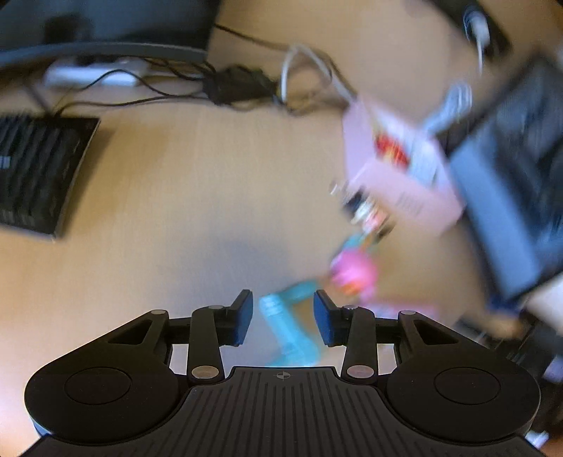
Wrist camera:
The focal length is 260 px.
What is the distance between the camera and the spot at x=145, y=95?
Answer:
30.3 cm
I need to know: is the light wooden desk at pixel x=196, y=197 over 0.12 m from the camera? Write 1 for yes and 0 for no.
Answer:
1
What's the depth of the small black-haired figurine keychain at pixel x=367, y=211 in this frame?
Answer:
31.5 cm
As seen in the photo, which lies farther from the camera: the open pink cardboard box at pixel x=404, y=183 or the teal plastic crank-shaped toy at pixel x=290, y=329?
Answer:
the open pink cardboard box
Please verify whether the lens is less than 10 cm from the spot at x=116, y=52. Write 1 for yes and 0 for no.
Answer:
0
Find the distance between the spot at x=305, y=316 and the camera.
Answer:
23.4 cm
